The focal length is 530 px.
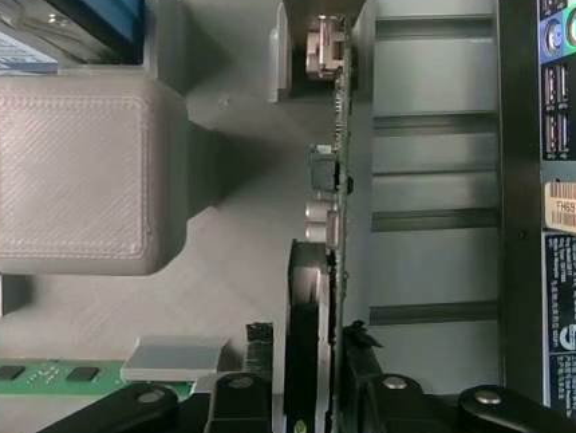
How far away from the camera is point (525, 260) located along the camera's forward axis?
204 mm

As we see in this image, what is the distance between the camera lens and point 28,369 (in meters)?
0.21

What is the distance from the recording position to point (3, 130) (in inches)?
2.84

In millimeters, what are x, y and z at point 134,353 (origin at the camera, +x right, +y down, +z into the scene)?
(-62, 55, 214)

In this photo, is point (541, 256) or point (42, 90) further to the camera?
point (541, 256)

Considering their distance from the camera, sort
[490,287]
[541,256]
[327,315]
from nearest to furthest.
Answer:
[327,315] < [541,256] < [490,287]

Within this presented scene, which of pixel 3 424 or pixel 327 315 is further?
pixel 3 424

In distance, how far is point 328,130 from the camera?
21.1 centimetres

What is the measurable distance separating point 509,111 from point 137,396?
16.4 centimetres

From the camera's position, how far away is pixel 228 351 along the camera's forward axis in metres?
0.22

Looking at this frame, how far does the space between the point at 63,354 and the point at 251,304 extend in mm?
79

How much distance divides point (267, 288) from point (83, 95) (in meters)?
0.15

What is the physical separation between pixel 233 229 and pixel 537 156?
0.12m

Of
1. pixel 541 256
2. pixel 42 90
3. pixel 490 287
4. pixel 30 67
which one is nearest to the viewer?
pixel 42 90

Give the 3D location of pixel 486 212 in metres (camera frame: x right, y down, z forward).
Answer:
(0.082, -0.002, 0.219)

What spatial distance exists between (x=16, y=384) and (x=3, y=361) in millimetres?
20

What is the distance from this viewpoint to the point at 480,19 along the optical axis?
21.1 centimetres

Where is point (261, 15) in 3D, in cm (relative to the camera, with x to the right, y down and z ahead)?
(-1.0, -8.1, 20.7)

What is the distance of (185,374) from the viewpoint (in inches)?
7.78

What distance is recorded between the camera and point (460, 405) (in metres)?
0.10

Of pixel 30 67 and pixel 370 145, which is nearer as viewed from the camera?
pixel 30 67

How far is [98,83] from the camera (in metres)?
0.07

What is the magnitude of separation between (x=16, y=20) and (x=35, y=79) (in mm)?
68
